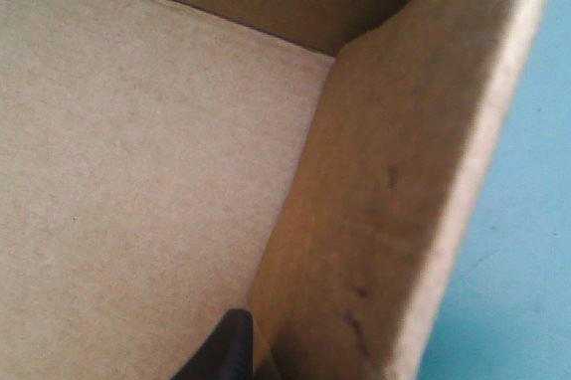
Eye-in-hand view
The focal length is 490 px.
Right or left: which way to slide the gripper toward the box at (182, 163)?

left

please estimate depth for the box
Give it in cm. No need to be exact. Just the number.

16

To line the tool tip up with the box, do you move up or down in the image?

up

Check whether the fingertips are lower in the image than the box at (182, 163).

yes

